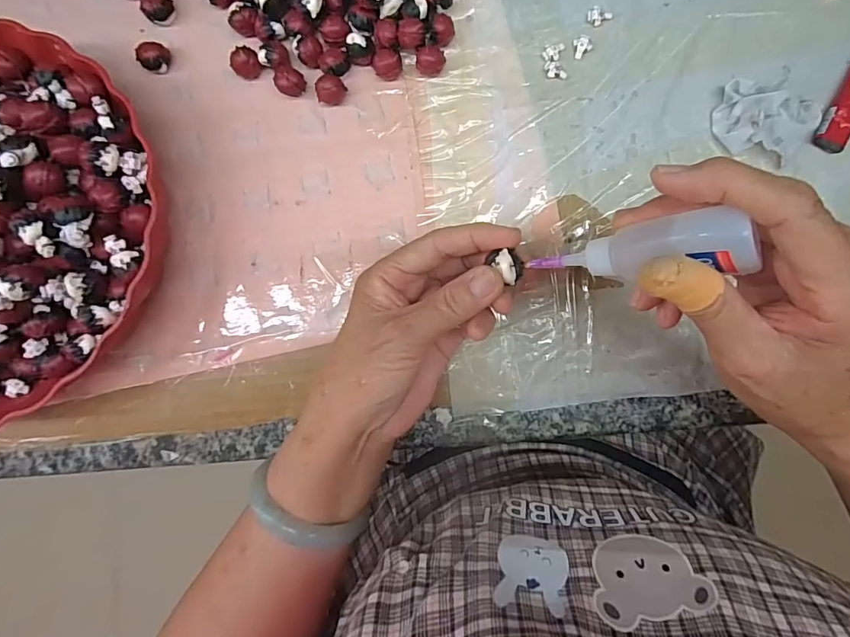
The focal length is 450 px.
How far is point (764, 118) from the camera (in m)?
0.29
